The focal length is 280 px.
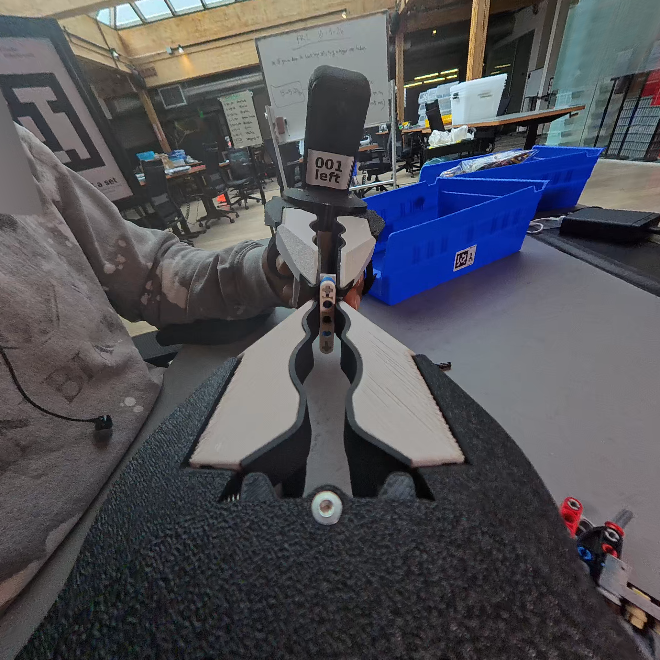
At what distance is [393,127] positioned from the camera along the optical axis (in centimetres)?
214.8

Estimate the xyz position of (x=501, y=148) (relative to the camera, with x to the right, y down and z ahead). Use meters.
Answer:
(2.815, -2.990, 4.557)

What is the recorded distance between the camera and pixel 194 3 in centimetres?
487.4

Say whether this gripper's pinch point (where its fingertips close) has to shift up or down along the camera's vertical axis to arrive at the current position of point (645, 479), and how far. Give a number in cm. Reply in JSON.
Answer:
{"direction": "down", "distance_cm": 10.6}

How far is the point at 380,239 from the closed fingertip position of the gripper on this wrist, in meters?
0.429

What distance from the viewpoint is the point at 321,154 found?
0.757ft

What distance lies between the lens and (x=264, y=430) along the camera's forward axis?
0.231 ft

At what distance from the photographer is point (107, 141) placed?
0.597m

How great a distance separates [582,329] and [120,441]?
0.457 m

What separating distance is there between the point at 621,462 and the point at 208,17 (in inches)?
308.22

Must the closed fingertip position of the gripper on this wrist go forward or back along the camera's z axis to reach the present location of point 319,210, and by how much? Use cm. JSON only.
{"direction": "forward", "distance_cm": 6.7}

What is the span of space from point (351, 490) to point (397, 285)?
0.831 feet

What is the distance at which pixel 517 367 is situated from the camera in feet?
0.850

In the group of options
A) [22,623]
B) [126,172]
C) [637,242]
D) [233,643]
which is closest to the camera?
[233,643]

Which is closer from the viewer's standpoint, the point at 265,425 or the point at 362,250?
the point at 265,425

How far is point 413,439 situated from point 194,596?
0.051 meters

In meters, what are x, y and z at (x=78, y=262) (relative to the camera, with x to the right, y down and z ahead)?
(-0.250, -0.067, 0.276)

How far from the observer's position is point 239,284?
34.9cm

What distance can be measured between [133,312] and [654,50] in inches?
229.11

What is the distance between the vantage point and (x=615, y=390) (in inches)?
8.78

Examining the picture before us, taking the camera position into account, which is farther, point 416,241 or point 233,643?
point 416,241

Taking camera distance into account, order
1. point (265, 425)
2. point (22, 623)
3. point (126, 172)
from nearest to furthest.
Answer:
point (265, 425) < point (22, 623) < point (126, 172)

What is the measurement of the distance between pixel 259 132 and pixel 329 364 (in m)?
2.397

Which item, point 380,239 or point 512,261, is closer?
point 512,261

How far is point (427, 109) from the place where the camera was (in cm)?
289.4

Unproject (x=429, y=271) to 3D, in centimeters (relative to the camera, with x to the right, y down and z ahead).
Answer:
(13.7, -8.0, 37.9)

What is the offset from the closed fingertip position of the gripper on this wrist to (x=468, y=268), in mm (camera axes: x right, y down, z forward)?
(209, -78, 266)
